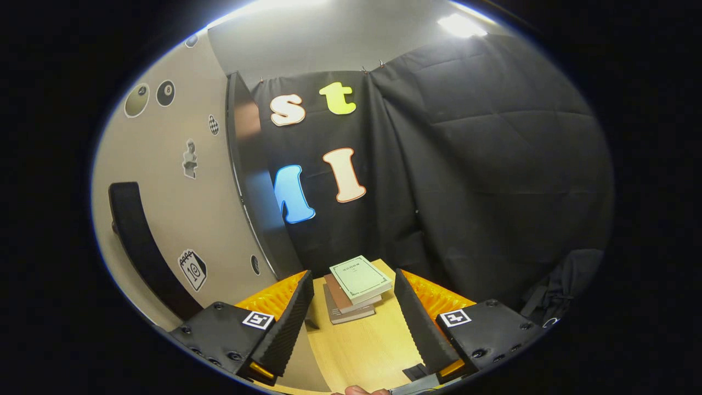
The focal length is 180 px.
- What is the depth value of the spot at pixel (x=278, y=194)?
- Maybe 76.1 cm.
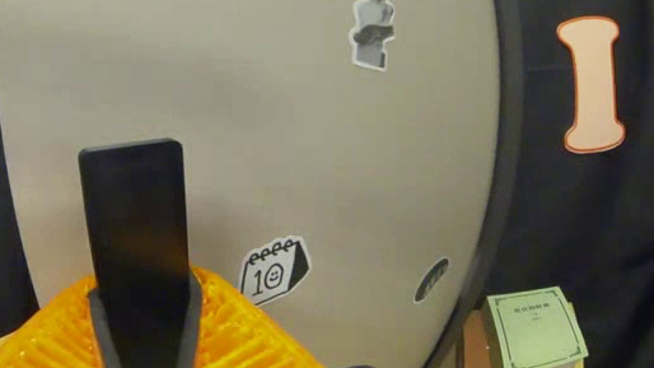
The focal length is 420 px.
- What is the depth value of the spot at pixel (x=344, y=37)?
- Maybe 18.7 cm.
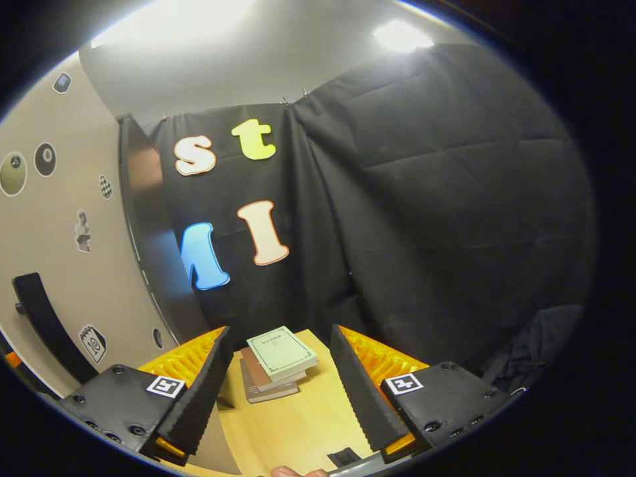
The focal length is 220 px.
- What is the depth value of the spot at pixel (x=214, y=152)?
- Maybe 82.8 cm.
